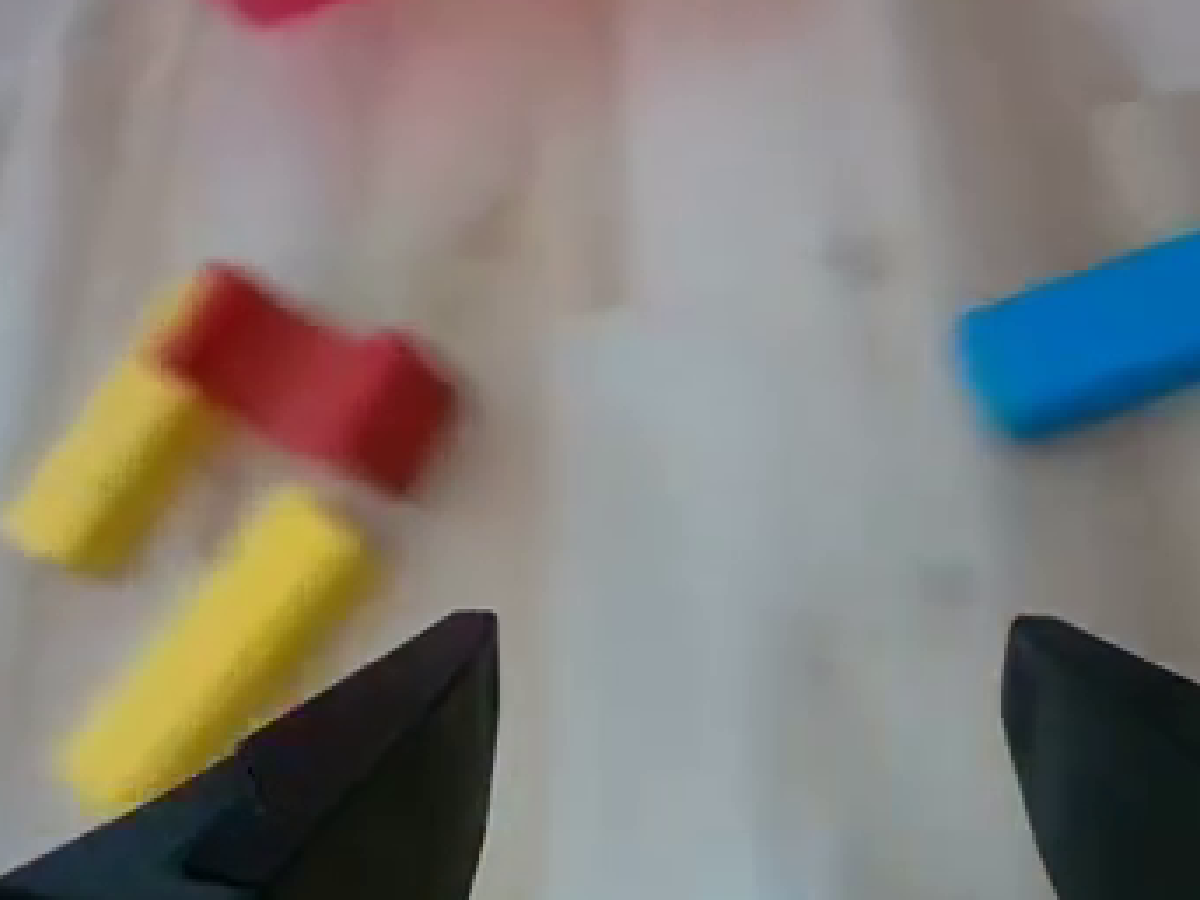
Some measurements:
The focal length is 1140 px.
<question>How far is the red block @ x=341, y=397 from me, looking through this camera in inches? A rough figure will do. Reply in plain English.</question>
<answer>Estimated at 10in.</answer>
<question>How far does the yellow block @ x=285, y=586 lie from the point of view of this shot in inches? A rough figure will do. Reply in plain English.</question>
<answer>Approximately 9in.</answer>
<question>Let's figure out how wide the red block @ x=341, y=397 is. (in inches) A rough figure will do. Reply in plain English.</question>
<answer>About 1in across.</answer>
